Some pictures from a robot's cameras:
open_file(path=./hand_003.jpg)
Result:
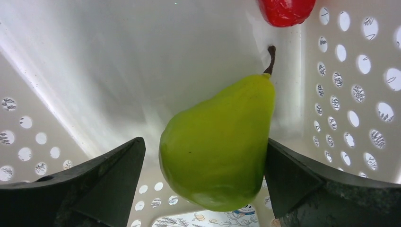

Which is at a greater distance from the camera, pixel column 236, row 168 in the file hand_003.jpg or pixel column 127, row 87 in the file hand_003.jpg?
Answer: pixel column 127, row 87 in the file hand_003.jpg
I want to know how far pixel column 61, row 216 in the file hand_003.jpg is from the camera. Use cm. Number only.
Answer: 6.3
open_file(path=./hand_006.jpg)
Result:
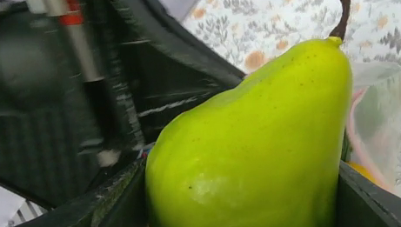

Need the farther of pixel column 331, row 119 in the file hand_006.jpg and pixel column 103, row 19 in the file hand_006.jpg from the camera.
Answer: pixel column 103, row 19 in the file hand_006.jpg
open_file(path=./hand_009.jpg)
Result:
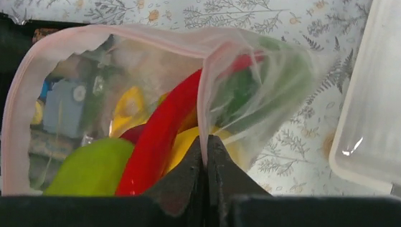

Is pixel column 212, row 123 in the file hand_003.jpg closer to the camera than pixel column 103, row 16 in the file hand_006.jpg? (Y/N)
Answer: Y.
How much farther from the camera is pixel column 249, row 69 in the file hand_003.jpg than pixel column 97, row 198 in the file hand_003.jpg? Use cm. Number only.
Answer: 5.8
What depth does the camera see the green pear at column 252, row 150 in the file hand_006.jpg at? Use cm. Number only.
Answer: 10.2
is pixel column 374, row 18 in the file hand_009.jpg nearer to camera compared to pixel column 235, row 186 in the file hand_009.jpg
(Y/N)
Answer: N.
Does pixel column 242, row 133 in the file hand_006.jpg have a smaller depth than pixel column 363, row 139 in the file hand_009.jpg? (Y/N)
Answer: Y.
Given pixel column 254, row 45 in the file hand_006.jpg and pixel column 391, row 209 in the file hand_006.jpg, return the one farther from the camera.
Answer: pixel column 254, row 45 in the file hand_006.jpg
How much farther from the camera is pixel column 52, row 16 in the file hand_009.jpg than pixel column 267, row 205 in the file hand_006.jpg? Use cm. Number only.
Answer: 51.7
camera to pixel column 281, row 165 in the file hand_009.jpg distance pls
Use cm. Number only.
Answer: 42.9
